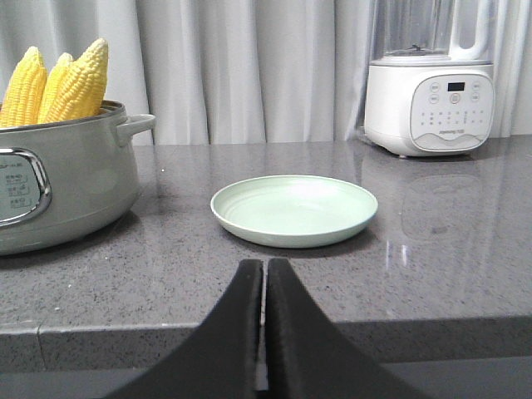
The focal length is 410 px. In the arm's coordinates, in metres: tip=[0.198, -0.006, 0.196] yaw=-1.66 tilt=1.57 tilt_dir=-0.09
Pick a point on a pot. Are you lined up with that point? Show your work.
Pot: pixel (69, 178)
Where the gripper would land if it went straight down: below the image
Gap right in the image ≈ -0.194 m
Gap up in the image ≈ 0.285 m
Image right, in the arm's axes = (cos(yaw), sin(yaw)) = (cos(-1.66), sin(-1.66)) = (-0.089, -0.996)
Image up, in the arm's axes = (-sin(yaw), cos(yaw)) = (0.996, -0.089)
Move = gap right × image right + gap up × image up = -0.194 × (-0.089, -0.996) + 0.285 × (0.996, -0.089) = (0.301, 0.168) m
Target = tip + move = (0.198, -0.006) + (0.301, 0.168) = (0.499, 0.162) m
Length of the move = √(0.301² + 0.168²) = 0.345 m
Lined up (within 0.02 m)? 0.345 ≥ 0.02, so no
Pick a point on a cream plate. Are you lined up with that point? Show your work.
Cream plate: pixel (288, 211)
Where the gripper would land if it went straight down: below the image
Gap right in the image ≈ 0.028 m
Gap up in the image ≈ 0.364 m
Image right, in the arm's axes = (cos(yaw), sin(yaw)) = (cos(-1.66), sin(-1.66)) = (-0.089, -0.996)
Image up, in the arm's axes = (-sin(yaw), cos(yaw)) = (0.996, -0.089)
Move = gap right × image right + gap up × image up = 0.028 × (-0.089, -0.996) + 0.364 × (0.996, -0.089) = (0.360, -0.060) m
Target = tip + move = (0.198, -0.006) + (0.360, -0.060) = (0.558, -0.066) m
Length of the move = √(0.360² + (-0.060)²) = 0.365 m
Lined up (within 0.02 m)? 0.365 ≥ 0.02, so no
